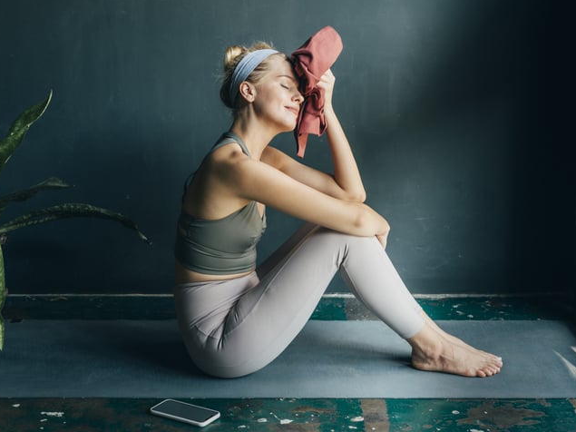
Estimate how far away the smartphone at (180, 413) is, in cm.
232.0
